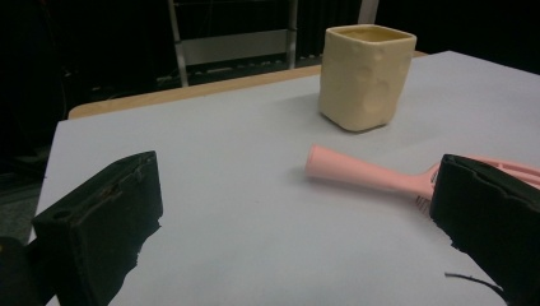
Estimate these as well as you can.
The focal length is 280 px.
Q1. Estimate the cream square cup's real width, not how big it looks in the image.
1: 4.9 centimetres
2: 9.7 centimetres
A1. 2

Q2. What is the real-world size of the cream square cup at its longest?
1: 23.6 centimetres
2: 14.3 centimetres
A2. 2

